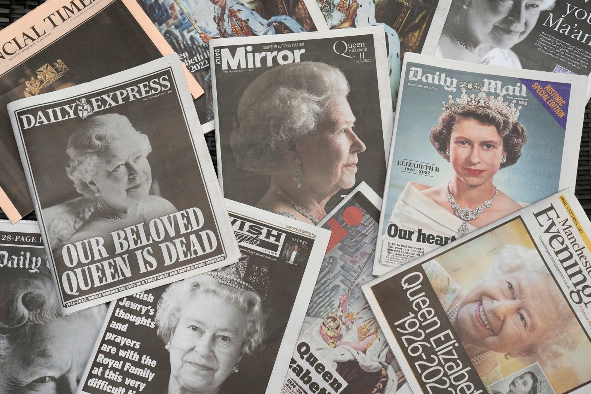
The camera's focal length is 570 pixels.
The physical width of the daily express newspaper near [122, 183] comes out to 30.1 cm.
